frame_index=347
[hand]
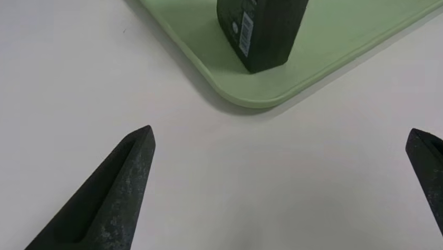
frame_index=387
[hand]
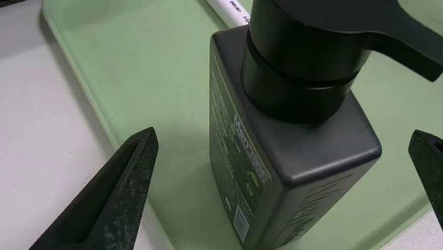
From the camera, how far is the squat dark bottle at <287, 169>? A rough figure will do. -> The squat dark bottle at <287, 169> sits about 9 cm away.
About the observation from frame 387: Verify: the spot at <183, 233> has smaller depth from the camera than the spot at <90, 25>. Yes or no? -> Yes.
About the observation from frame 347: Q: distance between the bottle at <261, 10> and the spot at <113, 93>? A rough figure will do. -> Just about 11 cm.
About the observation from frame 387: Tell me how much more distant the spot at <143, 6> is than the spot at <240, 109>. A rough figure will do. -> Close to 17 cm.
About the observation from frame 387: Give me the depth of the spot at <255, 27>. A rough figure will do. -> I'd estimate 8 cm.
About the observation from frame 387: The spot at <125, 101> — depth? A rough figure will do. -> 22 cm.
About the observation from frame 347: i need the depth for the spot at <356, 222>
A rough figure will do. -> 20 cm, roughly.
